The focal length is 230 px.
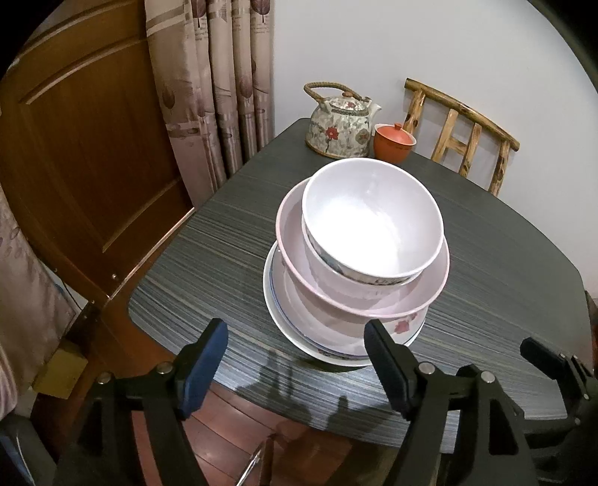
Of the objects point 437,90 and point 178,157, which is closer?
point 437,90

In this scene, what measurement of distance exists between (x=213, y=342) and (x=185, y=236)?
0.230m

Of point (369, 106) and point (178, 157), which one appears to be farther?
point (178, 157)

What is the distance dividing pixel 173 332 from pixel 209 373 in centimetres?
16.1

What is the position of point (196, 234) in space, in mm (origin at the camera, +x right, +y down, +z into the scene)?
(-132, -31, 285)

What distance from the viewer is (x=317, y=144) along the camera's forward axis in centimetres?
40.1

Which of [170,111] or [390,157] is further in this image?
[170,111]

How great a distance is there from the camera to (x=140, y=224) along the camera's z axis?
74.4cm

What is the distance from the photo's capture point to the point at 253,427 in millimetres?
555

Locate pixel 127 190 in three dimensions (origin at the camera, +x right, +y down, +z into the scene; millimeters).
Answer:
(-586, -237, 618)

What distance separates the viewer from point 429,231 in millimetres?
164

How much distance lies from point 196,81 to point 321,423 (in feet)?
2.531

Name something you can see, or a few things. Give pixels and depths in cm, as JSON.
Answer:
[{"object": "bench", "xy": [231, 239], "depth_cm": 28.4}]

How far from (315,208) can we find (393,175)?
0.259ft

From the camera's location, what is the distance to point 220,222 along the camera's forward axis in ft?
0.982

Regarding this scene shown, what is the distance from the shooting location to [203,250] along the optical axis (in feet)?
0.894

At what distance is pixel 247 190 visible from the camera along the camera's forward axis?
33.8cm

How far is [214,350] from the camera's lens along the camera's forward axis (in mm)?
93
